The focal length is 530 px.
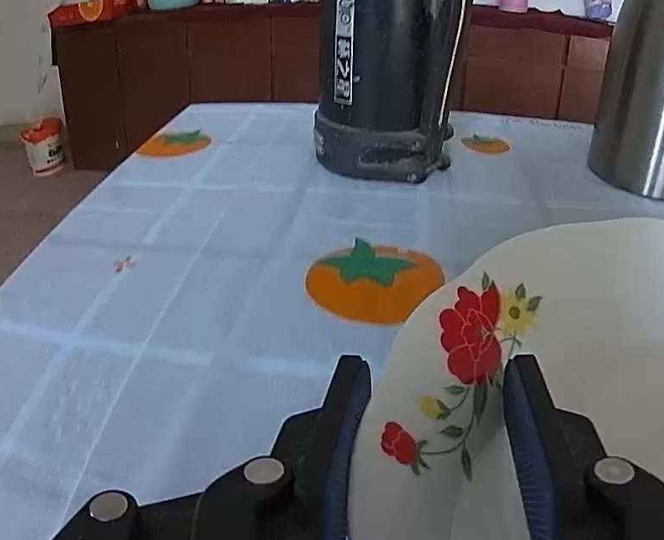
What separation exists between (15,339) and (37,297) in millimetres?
44

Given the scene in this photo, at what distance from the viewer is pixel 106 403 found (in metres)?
0.256

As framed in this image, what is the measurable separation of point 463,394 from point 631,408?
0.055 meters

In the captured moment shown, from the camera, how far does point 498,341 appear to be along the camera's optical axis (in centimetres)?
12.5

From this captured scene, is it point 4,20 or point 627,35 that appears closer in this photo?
point 627,35

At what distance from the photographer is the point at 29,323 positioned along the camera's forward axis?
1.012ft

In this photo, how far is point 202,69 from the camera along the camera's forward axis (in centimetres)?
214.5

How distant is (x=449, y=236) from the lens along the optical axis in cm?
38.1

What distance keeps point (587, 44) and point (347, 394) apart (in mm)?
2169

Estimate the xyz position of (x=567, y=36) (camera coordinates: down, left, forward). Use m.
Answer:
(-0.934, -0.914, 1.791)

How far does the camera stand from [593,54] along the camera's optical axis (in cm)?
180.5

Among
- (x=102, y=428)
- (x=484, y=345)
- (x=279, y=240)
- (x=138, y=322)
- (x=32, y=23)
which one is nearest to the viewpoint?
(x=484, y=345)

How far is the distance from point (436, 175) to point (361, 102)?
0.100 meters

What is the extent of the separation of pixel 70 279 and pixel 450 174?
339mm

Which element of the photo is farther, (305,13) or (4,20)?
(4,20)

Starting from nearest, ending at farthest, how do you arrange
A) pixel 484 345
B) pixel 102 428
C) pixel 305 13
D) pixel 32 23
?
pixel 484 345
pixel 102 428
pixel 305 13
pixel 32 23

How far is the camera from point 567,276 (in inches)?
5.34

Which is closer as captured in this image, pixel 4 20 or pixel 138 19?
pixel 138 19

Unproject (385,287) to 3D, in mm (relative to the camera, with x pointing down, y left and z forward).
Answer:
(11, -34, 332)

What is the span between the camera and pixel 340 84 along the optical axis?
42.9 cm

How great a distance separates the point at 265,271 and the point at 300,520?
0.283 m

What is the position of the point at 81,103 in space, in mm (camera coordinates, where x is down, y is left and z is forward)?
(-790, 1291, 2334)

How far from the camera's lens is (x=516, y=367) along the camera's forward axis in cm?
10.7
